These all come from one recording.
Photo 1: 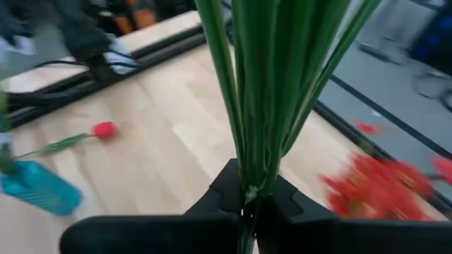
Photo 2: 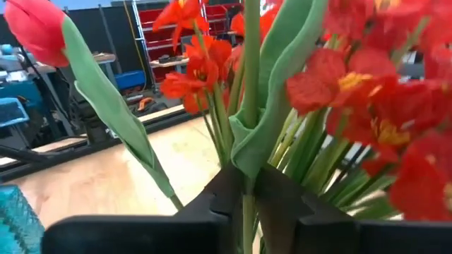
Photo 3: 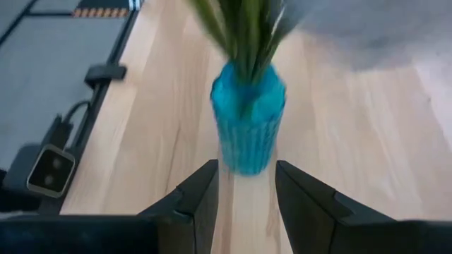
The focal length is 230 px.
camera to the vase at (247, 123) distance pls 15.5 centimeters
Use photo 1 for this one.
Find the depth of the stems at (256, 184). 8.1 centimeters
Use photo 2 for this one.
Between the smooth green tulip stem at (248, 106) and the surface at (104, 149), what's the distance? 64.8 centimeters
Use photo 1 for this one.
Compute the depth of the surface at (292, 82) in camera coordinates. 6.3 centimeters
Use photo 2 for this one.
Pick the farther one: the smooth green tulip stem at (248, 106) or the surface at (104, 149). The surface at (104, 149)
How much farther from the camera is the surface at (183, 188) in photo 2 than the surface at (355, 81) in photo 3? 13.4 centimeters
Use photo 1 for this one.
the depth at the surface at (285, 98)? 6.5 centimeters
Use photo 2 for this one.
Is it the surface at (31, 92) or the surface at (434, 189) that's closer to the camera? The surface at (434, 189)
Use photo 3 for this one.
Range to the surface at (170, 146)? 26.9 centimeters
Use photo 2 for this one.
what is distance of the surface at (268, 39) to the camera 8.3 centimeters
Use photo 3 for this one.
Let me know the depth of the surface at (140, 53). 34.7 centimeters
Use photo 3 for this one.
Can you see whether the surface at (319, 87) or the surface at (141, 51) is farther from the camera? The surface at (141, 51)
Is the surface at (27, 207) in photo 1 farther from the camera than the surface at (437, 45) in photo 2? Yes
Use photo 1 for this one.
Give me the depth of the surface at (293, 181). 45.0 centimeters
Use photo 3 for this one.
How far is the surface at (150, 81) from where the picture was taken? 31.9 centimeters
